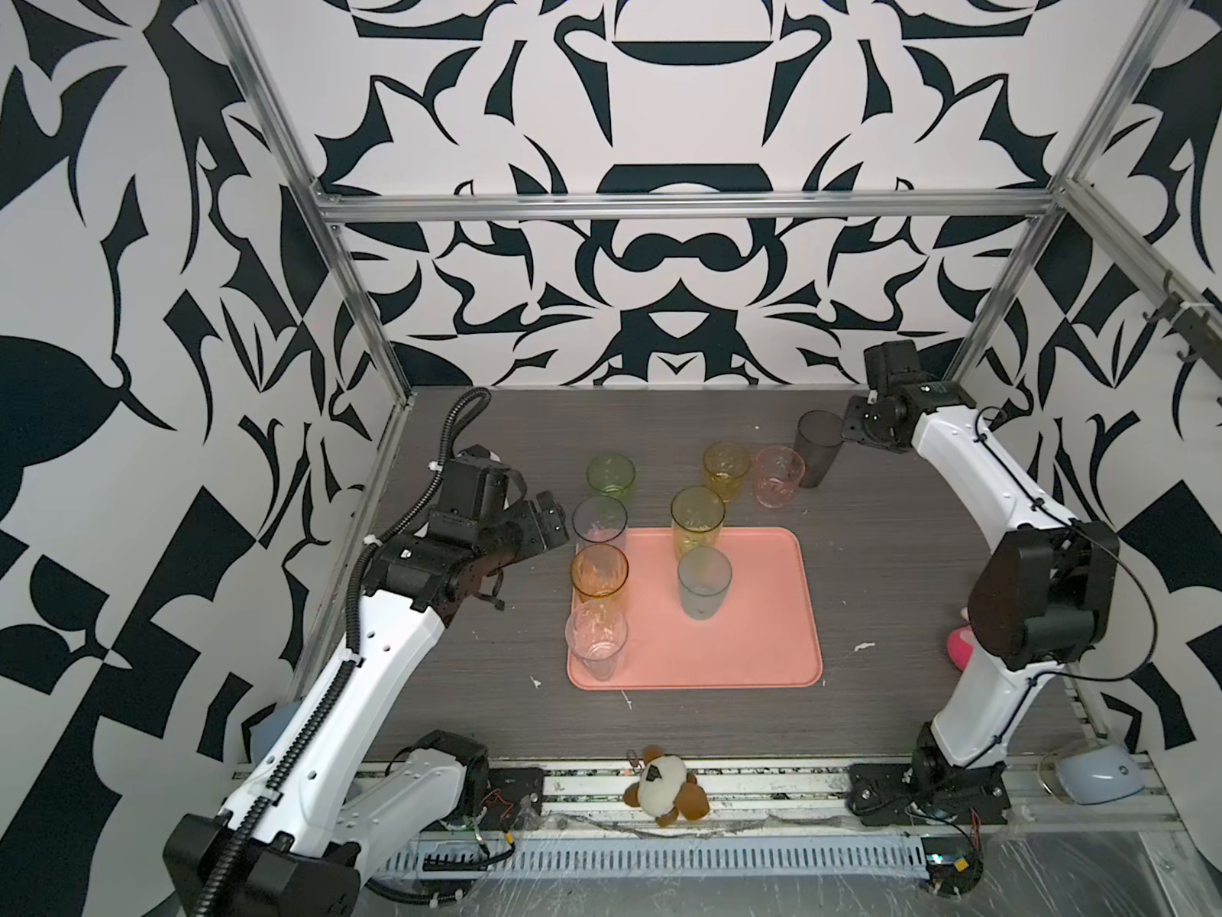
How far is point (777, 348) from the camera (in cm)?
123.1
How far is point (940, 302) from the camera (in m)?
1.14
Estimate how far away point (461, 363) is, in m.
1.23
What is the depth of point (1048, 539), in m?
0.51
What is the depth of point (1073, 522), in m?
0.51
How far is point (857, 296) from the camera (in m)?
1.12
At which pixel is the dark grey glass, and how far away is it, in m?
(822, 433), 0.991 m
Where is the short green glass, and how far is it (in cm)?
(607, 474), 102.4 cm
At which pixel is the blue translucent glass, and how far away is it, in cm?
(595, 517), 88.1 cm
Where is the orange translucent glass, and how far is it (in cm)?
(596, 573), 88.4 cm
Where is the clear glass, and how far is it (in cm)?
(600, 640), 87.9 cm
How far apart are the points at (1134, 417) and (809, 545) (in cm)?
49.5
